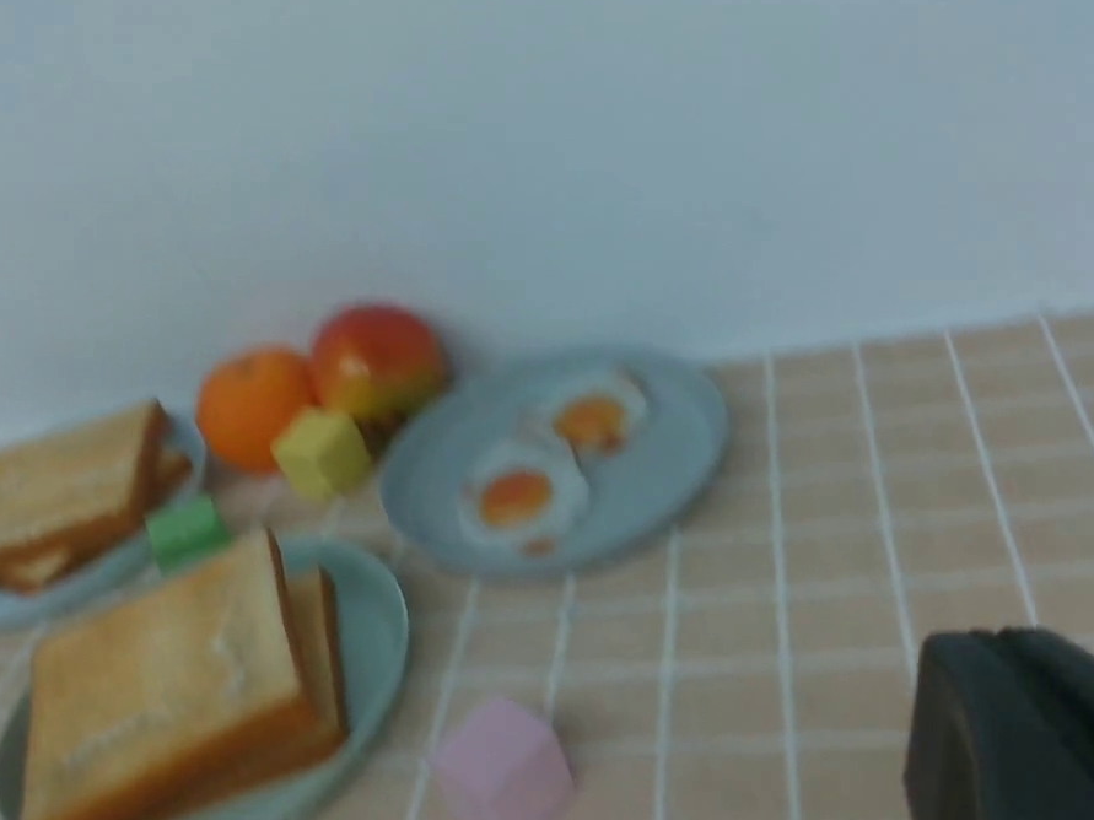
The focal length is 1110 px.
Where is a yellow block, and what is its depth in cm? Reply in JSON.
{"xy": [321, 449], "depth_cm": 60.1}
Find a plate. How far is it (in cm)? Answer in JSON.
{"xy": [648, 480], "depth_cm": 56.7}
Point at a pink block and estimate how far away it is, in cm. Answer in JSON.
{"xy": [501, 766], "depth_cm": 39.5}
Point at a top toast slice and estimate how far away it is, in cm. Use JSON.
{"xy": [59, 490], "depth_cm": 62.0}
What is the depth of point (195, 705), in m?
0.440
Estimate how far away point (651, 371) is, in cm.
63.1
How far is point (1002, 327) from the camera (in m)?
0.612
